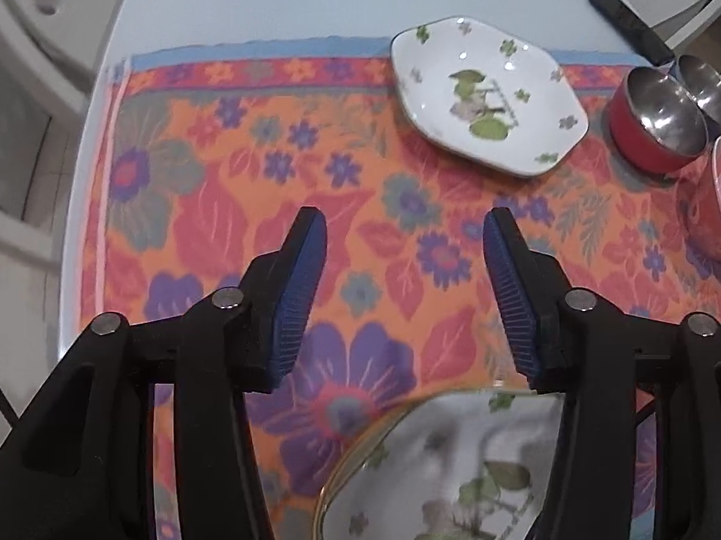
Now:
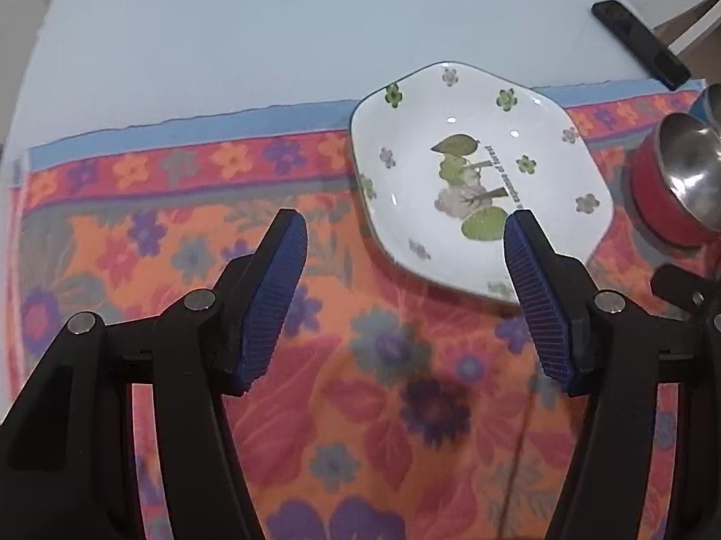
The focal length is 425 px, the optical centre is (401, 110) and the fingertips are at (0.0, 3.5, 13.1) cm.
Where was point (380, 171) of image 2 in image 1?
[410, 83]
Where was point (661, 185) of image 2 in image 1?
[628, 113]
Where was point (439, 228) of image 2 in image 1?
[452, 125]
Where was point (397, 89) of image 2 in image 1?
[425, 30]
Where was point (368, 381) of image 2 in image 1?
[393, 226]
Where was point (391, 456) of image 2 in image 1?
[406, 290]
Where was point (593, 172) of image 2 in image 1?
[575, 106]
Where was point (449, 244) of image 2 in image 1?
[460, 135]
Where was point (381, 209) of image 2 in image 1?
[411, 103]
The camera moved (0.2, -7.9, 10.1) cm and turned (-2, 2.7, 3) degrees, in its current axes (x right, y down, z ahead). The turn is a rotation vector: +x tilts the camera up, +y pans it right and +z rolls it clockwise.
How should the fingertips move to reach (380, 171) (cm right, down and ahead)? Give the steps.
Same point in image 1: (410, 83)
Lens distortion: small
With the camera's turn undone = (410, 83) rotated by (2, -2.7, -3) degrees = (388, 68)
Parallax in y = 68 - 171 = -103 px
Pixels from centre = 68 - 110 = -42 px
Depth = (focal length * move down - pixels from centre * move ahead) / parallax = (425 * (-7.9) - (-42) * 10.1) / (-103) = (-3357.5 - (-424.2)) / (-103) = -2933.3 / (-103) = 28.5 cm
Right of the camera = (x - centre x) * depth / focal length = (380 - 401) * 28.5 / 425 = -1.4 cm
Down from the camera = (y - centre y) * depth / focal length = (171 - 110) * 28.5 / 425 = 4.1 cm
From the fingertips = (right, down, depth) - fingertips = (-1.4, 4.1, 28.5) - (0.0, 3.5, 13.1) = (-1.4, 0.6, 15.4) cm
Is that point where the fingertips would close? no
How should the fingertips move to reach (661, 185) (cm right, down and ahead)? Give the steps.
Same point in image 1: (628, 113)
Lens distortion: too large to triangulate
Depth by eye ~ 27.8 cm
Right of the camera ~ 19.9 cm
Down from the camera ~ 5.8 cm
From the fingertips = (right, down, depth) - fingertips = (19.9, 5.8, 27.8) - (0.0, 3.5, 13.1) = (19.9, 2.3, 14.7) cm
Is that point where the fingertips would close? no
